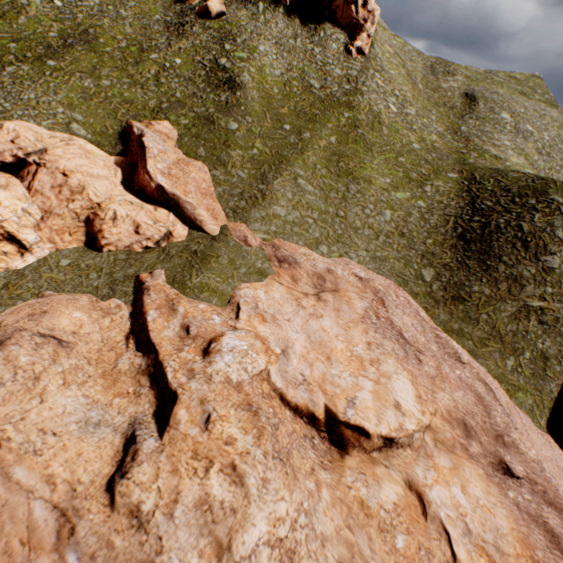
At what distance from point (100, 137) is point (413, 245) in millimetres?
35070

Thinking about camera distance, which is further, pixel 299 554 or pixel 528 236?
pixel 528 236

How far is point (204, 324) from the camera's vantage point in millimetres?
18891

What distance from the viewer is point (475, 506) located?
1560 centimetres

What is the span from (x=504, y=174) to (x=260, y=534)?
4022cm

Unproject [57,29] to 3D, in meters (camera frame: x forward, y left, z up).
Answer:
(37.50, 29.82, 33.57)

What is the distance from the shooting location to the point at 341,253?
1048 inches

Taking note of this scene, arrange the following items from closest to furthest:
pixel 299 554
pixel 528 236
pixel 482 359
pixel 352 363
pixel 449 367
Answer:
pixel 299 554 < pixel 352 363 < pixel 449 367 < pixel 482 359 < pixel 528 236

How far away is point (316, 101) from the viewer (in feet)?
124

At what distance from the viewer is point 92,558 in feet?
33.6

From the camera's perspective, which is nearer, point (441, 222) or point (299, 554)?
point (299, 554)

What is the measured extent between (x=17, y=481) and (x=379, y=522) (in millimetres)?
16464

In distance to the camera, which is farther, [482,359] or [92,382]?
[482,359]

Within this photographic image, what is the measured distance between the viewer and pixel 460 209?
97.8 ft

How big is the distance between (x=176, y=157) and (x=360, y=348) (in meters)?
25.4

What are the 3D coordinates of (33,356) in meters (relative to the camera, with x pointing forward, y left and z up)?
(14.46, 12.72, -3.86)

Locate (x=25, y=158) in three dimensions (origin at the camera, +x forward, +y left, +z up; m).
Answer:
(24.58, 22.39, 10.71)

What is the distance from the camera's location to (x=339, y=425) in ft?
53.8

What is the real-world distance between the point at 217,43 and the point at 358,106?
21657 millimetres

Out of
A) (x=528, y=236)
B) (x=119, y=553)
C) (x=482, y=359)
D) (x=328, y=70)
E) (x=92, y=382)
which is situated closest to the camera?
(x=119, y=553)

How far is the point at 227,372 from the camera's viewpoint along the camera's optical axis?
16031mm

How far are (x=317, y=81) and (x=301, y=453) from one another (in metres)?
45.1

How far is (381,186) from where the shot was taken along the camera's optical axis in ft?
104
